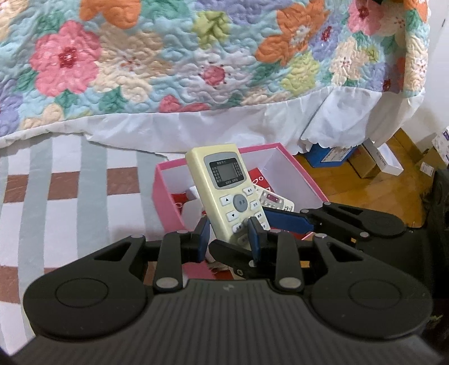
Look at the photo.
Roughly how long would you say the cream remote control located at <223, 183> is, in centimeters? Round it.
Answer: Roughly 8 centimeters.
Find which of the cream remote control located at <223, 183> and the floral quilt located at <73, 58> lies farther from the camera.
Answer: The floral quilt is further away.
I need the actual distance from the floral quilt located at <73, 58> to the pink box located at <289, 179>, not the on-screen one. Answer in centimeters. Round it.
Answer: About 52 centimeters apart.
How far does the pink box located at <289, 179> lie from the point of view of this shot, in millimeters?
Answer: The depth is 454 millimeters.
